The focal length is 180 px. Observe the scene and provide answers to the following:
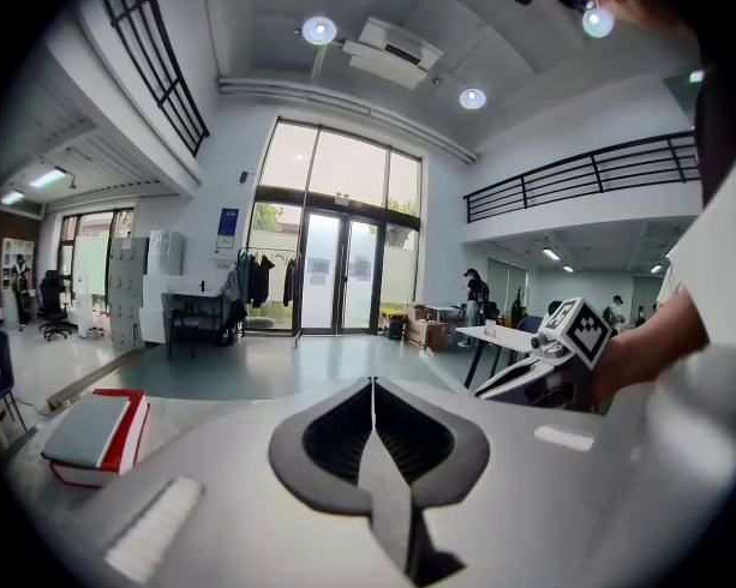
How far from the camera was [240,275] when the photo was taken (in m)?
2.36

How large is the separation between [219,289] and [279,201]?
1851 millimetres

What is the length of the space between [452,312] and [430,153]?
12.881 feet

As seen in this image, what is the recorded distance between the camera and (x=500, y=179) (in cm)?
312.7

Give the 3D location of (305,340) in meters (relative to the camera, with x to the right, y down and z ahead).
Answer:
(-1.102, 0.821, 3.065)

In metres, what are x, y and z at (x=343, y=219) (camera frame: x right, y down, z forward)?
(-0.477, -1.483, 3.390)

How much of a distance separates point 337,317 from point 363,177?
3.02 metres

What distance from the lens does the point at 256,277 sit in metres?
2.50

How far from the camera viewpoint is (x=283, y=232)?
9.857 feet

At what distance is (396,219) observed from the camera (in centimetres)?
377.9

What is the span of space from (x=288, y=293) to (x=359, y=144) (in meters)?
3.61

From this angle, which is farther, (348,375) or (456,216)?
(456,216)

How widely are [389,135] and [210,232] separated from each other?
4.12m

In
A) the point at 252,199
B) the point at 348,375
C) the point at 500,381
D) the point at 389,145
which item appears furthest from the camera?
the point at 389,145

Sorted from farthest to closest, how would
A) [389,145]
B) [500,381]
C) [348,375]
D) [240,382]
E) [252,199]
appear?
1. [389,145]
2. [252,199]
3. [348,375]
4. [240,382]
5. [500,381]

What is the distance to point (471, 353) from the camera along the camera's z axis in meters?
3.07

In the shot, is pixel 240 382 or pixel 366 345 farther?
pixel 366 345

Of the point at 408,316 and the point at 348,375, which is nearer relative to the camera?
the point at 348,375

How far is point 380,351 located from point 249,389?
2.02 m

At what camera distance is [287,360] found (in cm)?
223.4

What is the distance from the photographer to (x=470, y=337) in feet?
11.03

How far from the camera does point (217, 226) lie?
2323 mm

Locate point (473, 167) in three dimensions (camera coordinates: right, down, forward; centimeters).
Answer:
(278.3, -332.8, 374.5)
